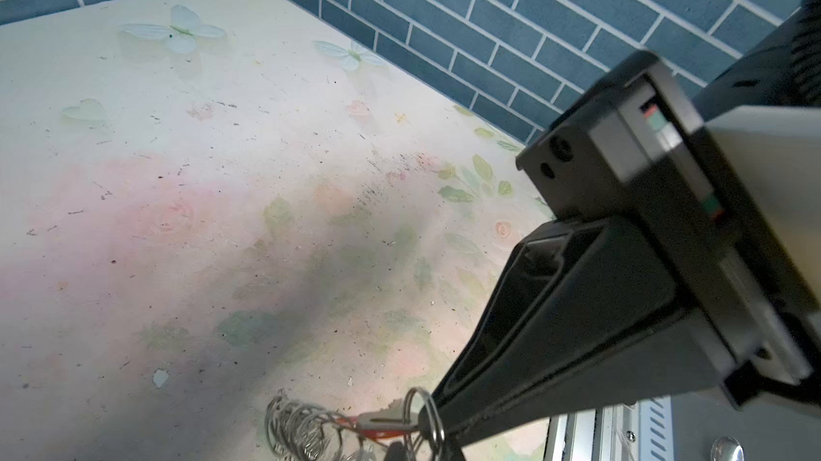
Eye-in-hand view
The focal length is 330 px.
The gripper is lined up with the spoon once it moves 0.32 m to the right and 0.24 m down.
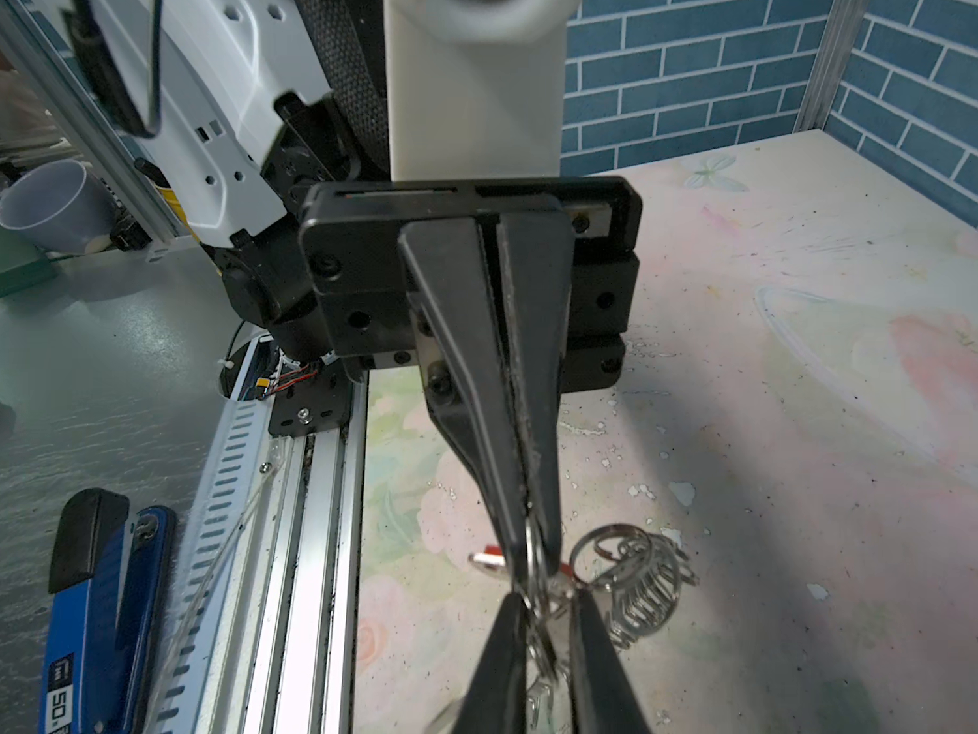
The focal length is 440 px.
The gripper is lined up with the blue stapler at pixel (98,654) once it moves 0.28 m to the left and 0.19 m down.
